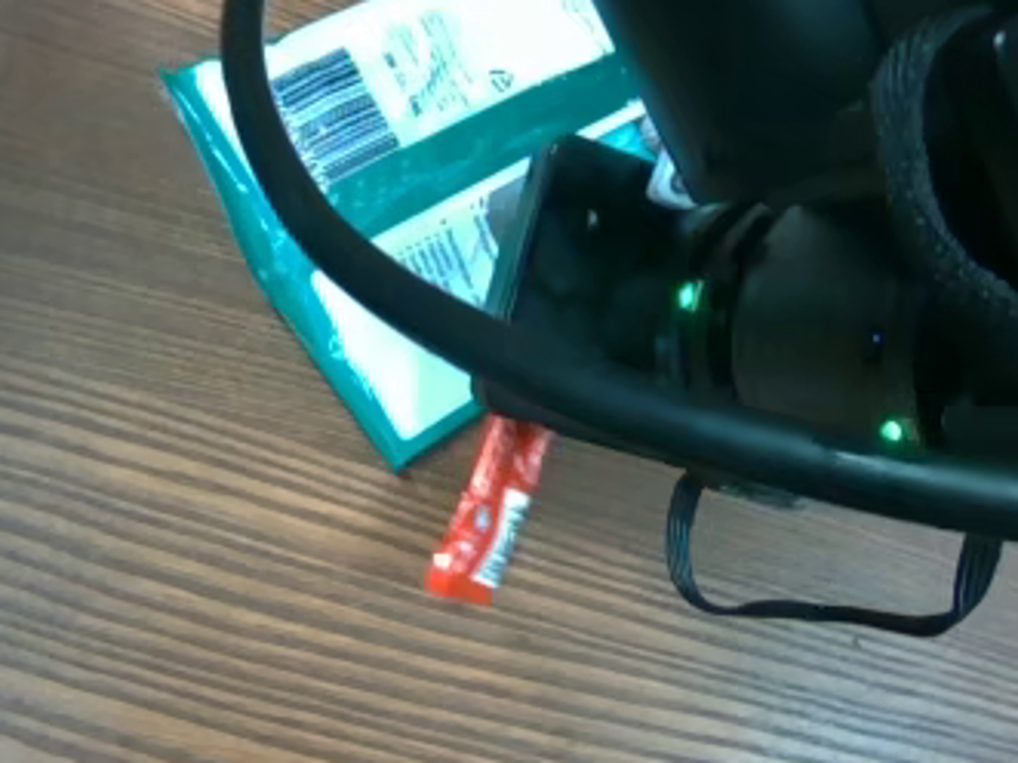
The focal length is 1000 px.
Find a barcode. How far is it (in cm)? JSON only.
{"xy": [330, 112], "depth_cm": 31.1}
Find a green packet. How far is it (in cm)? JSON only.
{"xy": [438, 81], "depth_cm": 32.2}
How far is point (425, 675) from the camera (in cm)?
32.7
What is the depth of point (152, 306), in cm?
31.0
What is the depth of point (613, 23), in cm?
14.2
